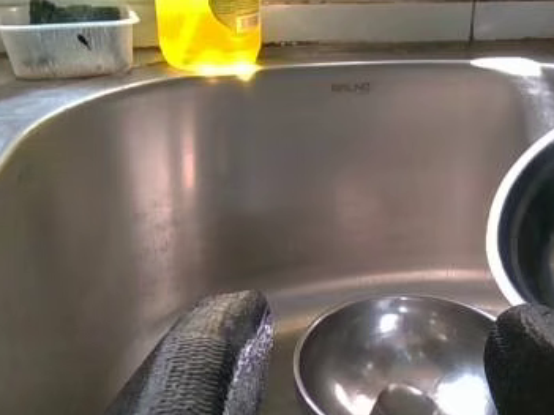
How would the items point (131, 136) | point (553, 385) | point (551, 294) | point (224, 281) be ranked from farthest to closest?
point (224, 281)
point (131, 136)
point (551, 294)
point (553, 385)

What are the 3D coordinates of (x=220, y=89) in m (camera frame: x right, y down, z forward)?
(-0.039, -0.082, 0.463)

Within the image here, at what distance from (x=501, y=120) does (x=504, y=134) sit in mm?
12

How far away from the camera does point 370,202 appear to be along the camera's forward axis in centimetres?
51.6

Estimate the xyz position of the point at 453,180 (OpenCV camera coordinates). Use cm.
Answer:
(14.4, -2.2, 51.6)

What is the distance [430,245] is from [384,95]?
0.429ft

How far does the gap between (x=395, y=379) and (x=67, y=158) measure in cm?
24.4

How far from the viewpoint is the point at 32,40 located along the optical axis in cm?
42.7

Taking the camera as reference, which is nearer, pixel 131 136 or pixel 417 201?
pixel 131 136

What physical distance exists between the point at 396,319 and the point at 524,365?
0.360 meters

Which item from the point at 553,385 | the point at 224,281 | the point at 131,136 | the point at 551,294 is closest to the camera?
the point at 553,385

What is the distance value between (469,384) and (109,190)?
25.8cm

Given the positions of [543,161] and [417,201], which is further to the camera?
[417,201]

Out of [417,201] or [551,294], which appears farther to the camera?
[417,201]

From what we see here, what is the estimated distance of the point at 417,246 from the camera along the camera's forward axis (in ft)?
1.737

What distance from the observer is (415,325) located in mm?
434

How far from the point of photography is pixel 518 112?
1.612 ft

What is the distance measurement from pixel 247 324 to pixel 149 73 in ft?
1.289

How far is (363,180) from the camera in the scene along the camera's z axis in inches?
20.07

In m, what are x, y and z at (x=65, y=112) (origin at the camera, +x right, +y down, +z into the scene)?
(-0.118, -0.052, 0.379)

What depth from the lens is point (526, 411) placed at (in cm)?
8.3

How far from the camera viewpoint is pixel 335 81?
0.486 meters

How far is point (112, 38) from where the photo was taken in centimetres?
43.7
